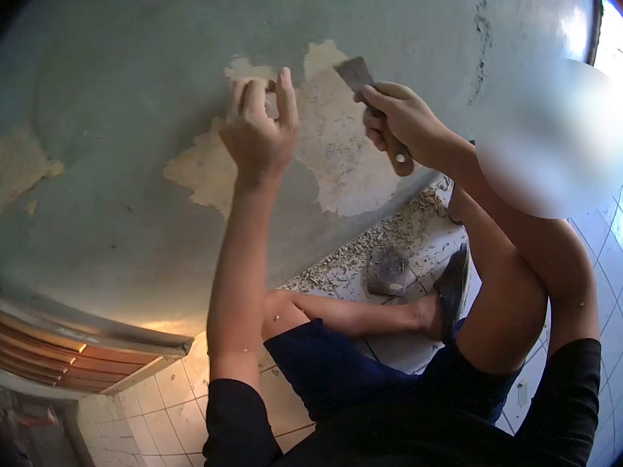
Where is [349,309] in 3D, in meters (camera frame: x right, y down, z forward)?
(0.090, 0.180, 0.552)

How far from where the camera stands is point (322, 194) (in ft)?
1.657

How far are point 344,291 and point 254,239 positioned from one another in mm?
452

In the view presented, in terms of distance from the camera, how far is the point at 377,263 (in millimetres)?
677

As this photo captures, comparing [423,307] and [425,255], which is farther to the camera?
[425,255]

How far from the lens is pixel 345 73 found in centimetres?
27.4

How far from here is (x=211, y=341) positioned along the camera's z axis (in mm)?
291

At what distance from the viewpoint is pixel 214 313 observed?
29.4 centimetres

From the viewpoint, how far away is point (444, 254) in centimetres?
63.0

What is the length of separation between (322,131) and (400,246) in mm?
440

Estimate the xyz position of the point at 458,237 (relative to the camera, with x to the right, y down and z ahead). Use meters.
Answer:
(0.444, 0.013, 0.642)

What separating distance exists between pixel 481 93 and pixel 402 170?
0.501 m

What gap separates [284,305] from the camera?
1.858 ft

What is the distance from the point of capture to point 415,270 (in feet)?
2.090

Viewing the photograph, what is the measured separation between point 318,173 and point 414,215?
0.405 m

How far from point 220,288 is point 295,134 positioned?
0.210 metres

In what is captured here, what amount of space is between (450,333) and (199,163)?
1.935ft

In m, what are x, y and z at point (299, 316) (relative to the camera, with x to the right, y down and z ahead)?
(-0.029, 0.192, 0.546)

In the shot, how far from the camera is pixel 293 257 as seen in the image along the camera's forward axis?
65.7 centimetres
